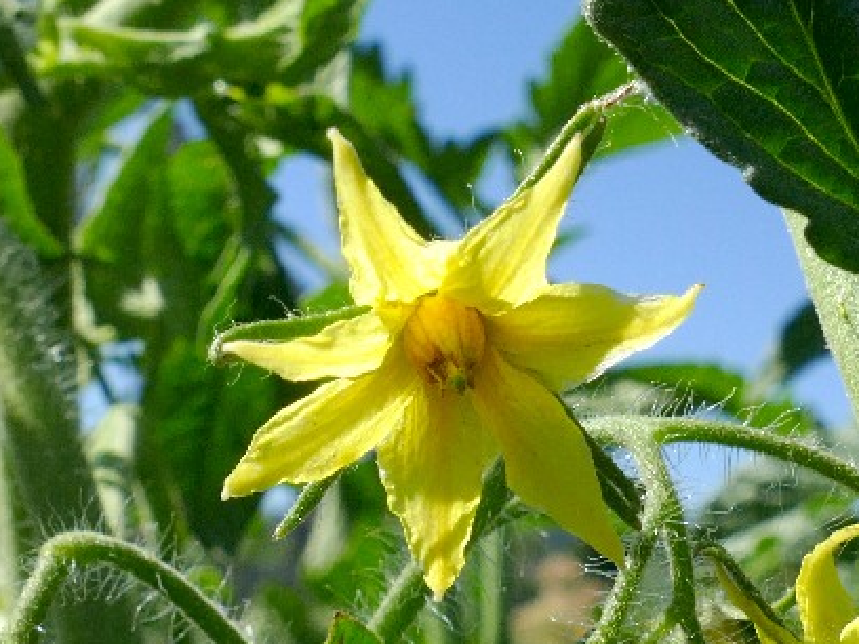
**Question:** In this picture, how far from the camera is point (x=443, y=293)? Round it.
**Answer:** 14 cm

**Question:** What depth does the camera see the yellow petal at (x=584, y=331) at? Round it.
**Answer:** 13 cm

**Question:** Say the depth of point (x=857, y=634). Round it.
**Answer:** 14 cm

